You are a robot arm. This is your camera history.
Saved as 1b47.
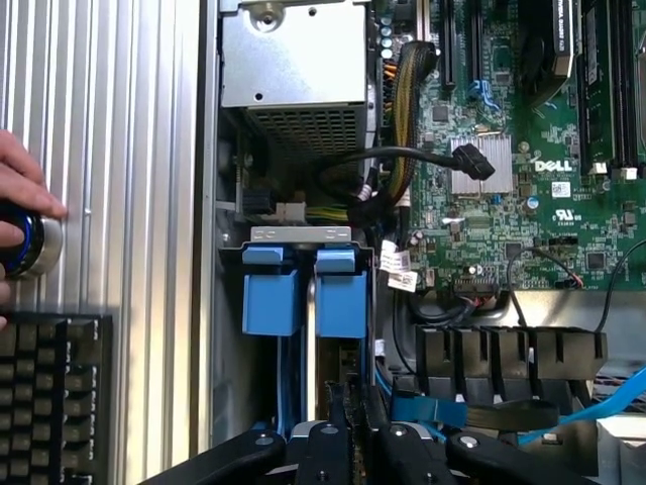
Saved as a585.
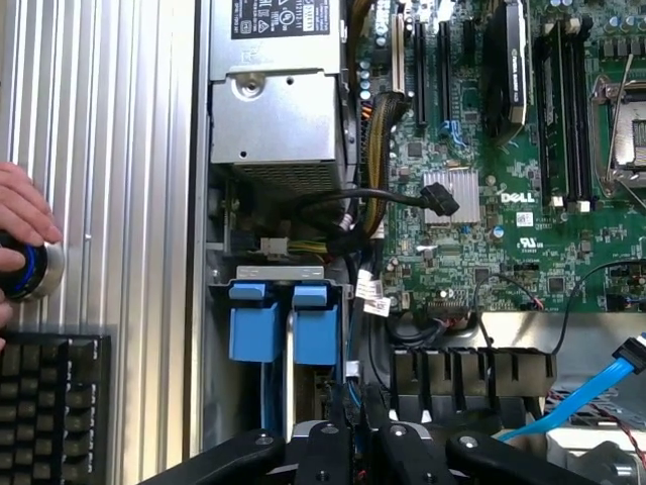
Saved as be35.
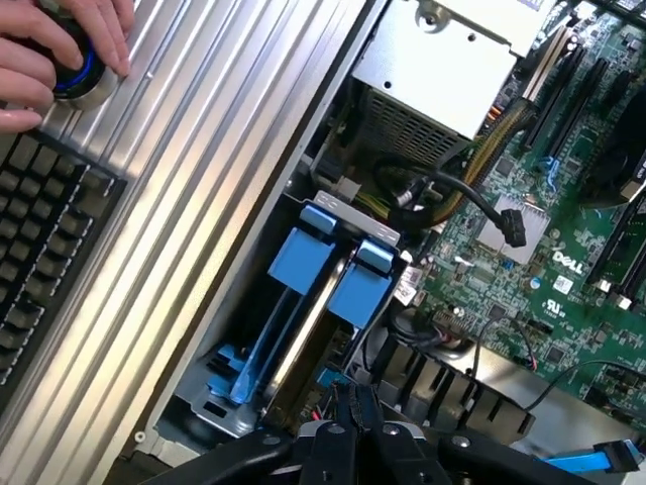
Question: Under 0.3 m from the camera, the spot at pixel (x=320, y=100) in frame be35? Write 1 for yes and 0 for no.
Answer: 1

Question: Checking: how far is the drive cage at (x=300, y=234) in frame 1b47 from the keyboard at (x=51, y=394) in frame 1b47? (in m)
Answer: 0.275 m

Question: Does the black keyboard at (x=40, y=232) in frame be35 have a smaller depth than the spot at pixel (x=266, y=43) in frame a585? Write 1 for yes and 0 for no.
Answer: 0

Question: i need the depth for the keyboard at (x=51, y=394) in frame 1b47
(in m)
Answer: 0.310 m

